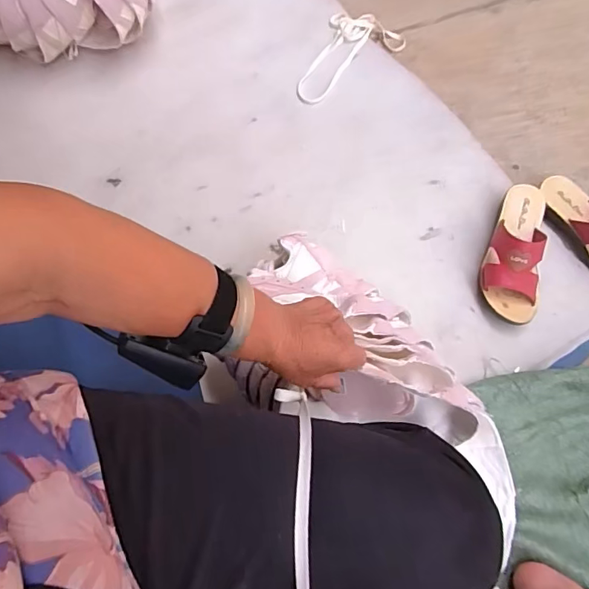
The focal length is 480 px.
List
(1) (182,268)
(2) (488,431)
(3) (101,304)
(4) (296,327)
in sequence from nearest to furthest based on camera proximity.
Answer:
(3) (101,304)
(1) (182,268)
(4) (296,327)
(2) (488,431)

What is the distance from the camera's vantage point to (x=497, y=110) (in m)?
0.878

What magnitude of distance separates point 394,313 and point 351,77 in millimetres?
513

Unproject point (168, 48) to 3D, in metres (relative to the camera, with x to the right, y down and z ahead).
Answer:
(-0.254, -0.495, 0.962)

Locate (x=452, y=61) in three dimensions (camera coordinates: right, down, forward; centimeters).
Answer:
(30.4, -44.8, 91.8)

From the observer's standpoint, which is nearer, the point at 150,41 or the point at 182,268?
the point at 182,268

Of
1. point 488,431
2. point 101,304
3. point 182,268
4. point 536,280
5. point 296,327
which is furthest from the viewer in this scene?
point 536,280

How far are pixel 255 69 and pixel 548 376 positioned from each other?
75.3 centimetres

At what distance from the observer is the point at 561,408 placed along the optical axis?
0.693m

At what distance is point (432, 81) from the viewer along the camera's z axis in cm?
90.4

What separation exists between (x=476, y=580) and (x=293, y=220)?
0.612 metres

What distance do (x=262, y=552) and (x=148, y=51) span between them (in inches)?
38.00

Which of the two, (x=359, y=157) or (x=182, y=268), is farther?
(x=359, y=157)

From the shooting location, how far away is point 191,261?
33.7 centimetres

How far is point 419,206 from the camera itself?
32.36 inches

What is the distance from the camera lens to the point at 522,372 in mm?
711

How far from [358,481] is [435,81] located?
81.2 centimetres

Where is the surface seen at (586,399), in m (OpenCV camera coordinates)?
(0.425, 0.153, 0.700)

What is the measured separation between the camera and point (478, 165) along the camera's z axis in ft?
2.718

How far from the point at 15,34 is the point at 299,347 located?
84.9cm

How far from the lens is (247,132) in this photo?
888mm

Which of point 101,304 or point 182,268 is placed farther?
point 182,268

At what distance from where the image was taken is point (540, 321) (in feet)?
2.416
